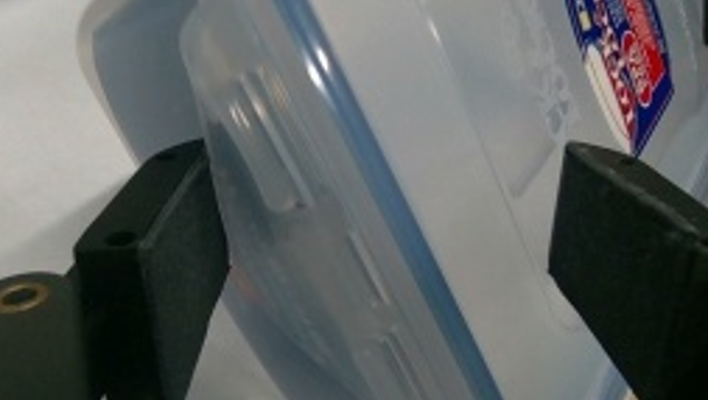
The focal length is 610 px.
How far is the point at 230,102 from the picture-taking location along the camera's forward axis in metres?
0.089

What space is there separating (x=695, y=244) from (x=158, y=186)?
0.237 ft

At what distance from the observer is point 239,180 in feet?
0.316

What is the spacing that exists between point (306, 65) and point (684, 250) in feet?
0.175

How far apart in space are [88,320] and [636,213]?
0.243ft

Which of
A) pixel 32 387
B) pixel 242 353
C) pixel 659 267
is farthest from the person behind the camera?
pixel 242 353

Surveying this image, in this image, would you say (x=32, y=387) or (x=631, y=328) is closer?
(x=32, y=387)

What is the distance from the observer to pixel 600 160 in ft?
0.318

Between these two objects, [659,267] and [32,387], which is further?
[659,267]

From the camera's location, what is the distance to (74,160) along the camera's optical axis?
16.1 centimetres

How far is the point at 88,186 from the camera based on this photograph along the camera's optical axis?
0.159 meters

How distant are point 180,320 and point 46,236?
3.29 inches

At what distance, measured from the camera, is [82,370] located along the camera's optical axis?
6.0 cm

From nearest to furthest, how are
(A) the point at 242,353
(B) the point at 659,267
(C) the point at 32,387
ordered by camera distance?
(C) the point at 32,387 → (B) the point at 659,267 → (A) the point at 242,353

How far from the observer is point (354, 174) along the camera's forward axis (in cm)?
8.6

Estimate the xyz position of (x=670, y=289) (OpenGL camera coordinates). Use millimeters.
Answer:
(40, -11, -76)

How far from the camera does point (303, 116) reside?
0.085 metres

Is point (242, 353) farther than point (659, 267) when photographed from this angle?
Yes

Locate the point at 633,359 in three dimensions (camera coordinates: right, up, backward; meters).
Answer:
(0.039, -0.022, -0.085)

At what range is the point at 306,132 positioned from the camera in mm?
86

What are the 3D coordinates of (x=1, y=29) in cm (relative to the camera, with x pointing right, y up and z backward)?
(-10.1, 4.9, -17.3)

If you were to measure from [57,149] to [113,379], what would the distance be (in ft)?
0.341

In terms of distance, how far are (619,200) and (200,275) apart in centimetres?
6.3
